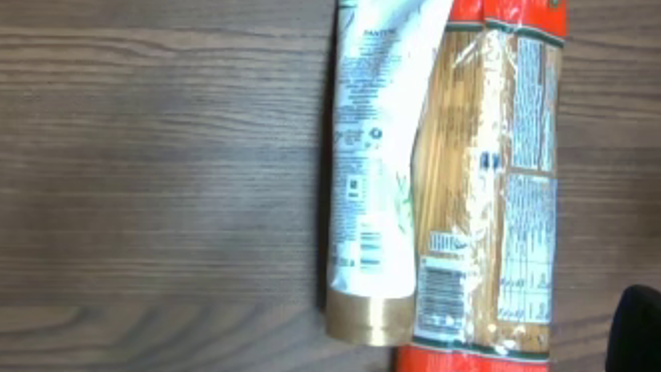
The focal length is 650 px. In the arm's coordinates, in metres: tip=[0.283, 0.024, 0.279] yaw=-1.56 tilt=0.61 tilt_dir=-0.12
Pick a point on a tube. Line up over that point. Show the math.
Tube: pixel (395, 2)
Spot straight below the gripper: (211, 225)
Error right in the image ≈ 0.102 m
Error up in the image ≈ 0.127 m
Image right, in the arm's axes = (cos(yaw), sin(yaw)) = (cos(-1.56), sin(-1.56)) = (0.011, -1.000)
Image up, in the arm's axes = (-sin(yaw), cos(yaw)) = (1.000, 0.011)
Move = error right × image right + error up × image up = 0.102 × (0.011, -1.000) + 0.127 × (1.000, 0.011) = (0.128, -0.101) m
Target = tip + move = (0.283, 0.024) + (0.128, -0.101) = (0.411, -0.077) m
Distance to move = √(0.128² + (-0.101)²) = 0.163 m
Lined up before moving (within 0.02 m)? 0.163 ≥ 0.02, so no
